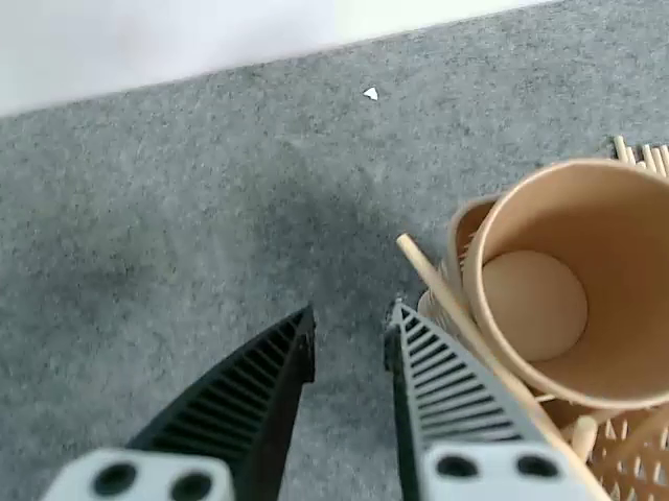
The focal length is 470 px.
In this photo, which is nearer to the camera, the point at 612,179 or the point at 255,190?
the point at 612,179

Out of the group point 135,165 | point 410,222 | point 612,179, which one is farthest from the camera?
point 135,165

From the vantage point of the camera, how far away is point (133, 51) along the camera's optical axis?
0.34 metres

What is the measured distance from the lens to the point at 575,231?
0.19 metres

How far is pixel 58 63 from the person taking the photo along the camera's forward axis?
1.087 ft

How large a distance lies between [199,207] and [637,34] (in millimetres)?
351

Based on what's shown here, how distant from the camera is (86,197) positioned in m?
0.35

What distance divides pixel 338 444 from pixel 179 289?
14.8 centimetres

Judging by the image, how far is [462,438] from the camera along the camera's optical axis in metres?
0.08

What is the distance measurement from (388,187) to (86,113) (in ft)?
0.80

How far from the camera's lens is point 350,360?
1.001 feet

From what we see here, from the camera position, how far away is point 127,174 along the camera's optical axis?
1.166 feet

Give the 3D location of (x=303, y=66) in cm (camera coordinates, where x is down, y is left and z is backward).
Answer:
(-14.4, 2.3, -37.1)

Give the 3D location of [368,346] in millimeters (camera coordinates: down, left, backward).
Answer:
(62, -23, -307)

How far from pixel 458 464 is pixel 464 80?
1.089 feet

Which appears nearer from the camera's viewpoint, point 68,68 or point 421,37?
point 68,68

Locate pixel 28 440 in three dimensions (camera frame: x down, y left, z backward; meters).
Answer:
(0.125, 0.199, -0.309)

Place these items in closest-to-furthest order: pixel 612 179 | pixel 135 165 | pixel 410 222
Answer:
pixel 612 179 < pixel 410 222 < pixel 135 165

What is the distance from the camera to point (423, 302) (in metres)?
0.31

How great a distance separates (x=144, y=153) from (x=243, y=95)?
8.7cm

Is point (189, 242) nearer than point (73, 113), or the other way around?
point (189, 242)

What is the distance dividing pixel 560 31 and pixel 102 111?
35.8cm

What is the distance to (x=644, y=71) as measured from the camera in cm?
34.4
